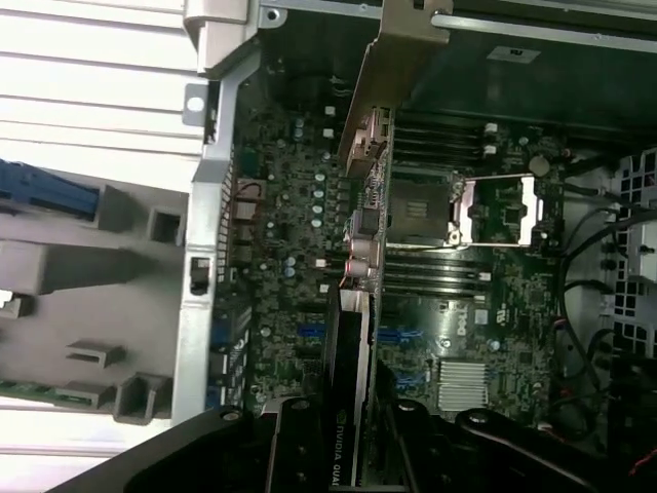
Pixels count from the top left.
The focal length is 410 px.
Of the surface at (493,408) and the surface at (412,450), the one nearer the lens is the surface at (412,450).
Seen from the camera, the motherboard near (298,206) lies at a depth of 0.365 metres.
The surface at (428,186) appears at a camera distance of 0.371 metres.
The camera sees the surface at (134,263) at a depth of 0.370 metres.
